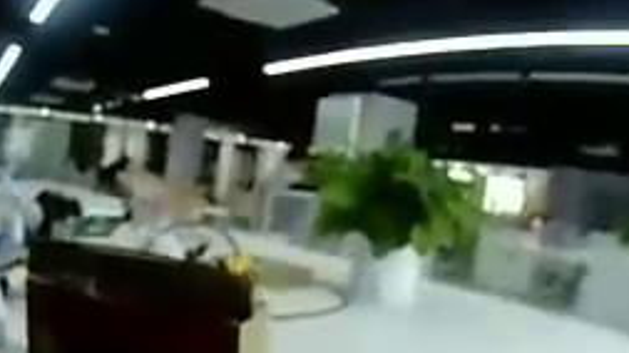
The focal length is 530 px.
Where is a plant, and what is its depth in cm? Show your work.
Pixel: (386, 195)
Endpoints: (318, 204), (477, 194)
Size in pixels = √((477 − 318)² + (204 − 194)²) = 159 px
Real size ≈ 31.2 cm
Depth = focal length × real size ÷ size in pixels = 530 × 31.2 ÷ 159 = 104.0 cm
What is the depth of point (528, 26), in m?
4.061
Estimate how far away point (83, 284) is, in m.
0.216
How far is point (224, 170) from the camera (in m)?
6.060
